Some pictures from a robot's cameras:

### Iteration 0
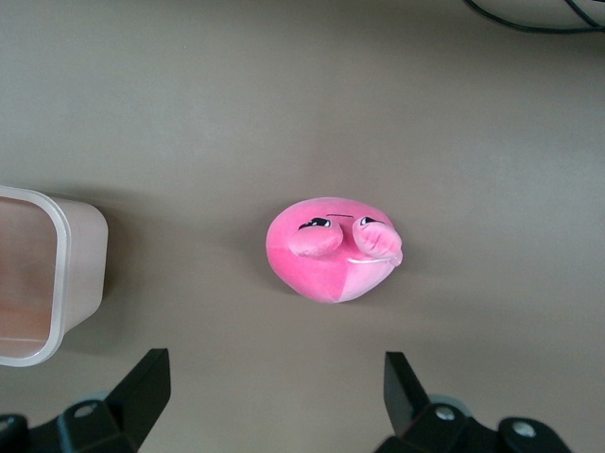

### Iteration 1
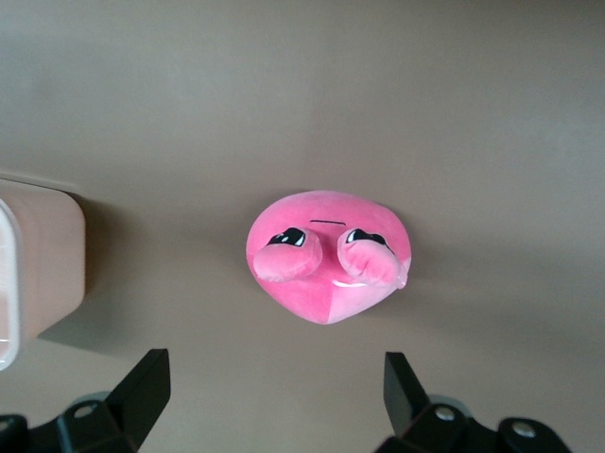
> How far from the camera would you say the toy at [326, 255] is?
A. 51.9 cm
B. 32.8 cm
B.
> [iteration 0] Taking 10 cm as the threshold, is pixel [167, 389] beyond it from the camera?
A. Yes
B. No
A.
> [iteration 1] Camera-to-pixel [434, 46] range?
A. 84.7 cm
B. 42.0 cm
B.
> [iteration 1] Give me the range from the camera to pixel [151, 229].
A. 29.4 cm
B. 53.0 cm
B.
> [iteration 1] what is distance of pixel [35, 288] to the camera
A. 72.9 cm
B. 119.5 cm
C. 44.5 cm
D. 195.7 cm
C.
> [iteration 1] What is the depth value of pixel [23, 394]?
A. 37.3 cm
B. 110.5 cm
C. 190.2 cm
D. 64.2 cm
D.
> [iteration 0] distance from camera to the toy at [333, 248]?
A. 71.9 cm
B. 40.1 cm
B.
